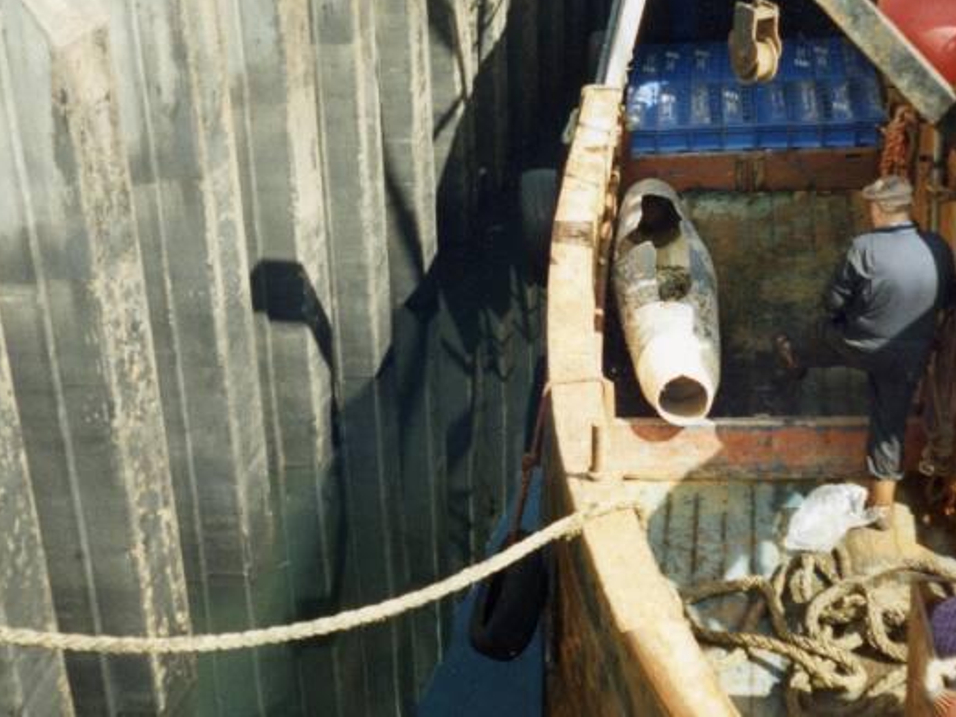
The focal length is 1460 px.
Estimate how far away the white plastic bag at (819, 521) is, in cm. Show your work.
Edges: (783, 549), (865, 487)
True span ≈ 38.3 cm
Apparent span = √((865 − 783)² + (549 − 487)²) = 103 px
Distance from the camera = focal length × true span ÷ apparent span = 1460 × 38.3 ÷ 103 = 542.9 cm
